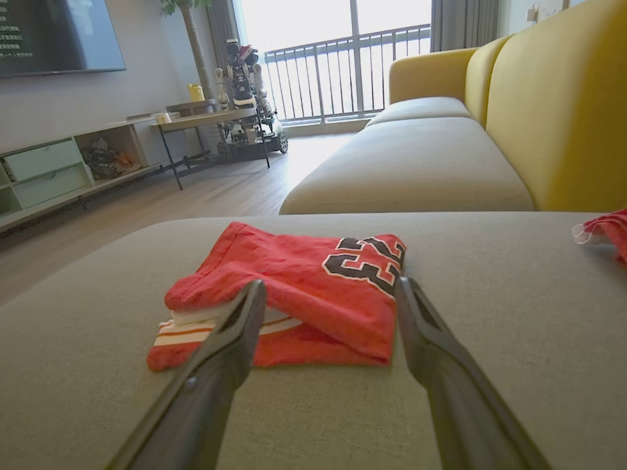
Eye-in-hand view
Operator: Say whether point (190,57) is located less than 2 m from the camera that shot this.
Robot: no
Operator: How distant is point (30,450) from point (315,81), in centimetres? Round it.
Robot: 406 cm
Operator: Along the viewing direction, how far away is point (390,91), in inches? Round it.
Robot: 104 in
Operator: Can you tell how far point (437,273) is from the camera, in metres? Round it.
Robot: 0.33 m
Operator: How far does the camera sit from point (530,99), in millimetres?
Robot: 735 mm
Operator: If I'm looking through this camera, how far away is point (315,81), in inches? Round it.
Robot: 149 in
